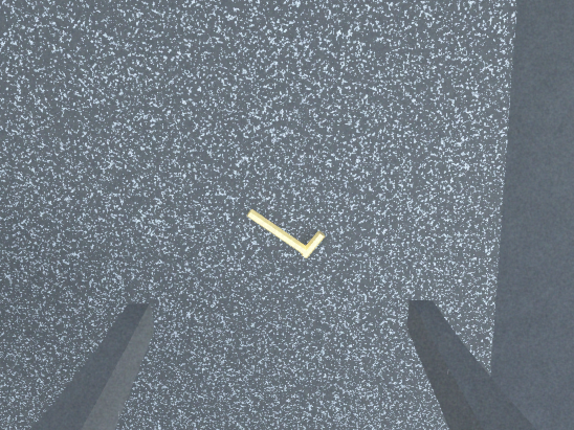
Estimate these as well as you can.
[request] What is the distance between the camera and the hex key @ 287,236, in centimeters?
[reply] 33.5 centimeters.
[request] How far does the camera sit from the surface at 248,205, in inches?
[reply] 13.1 inches.
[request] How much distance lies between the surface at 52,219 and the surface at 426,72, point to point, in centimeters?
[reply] 27.9 centimeters.
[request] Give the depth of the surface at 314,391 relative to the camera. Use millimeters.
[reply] 390 millimeters.
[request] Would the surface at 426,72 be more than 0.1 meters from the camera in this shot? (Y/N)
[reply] Y.
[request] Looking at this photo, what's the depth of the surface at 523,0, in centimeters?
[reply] 91.3 centimeters.
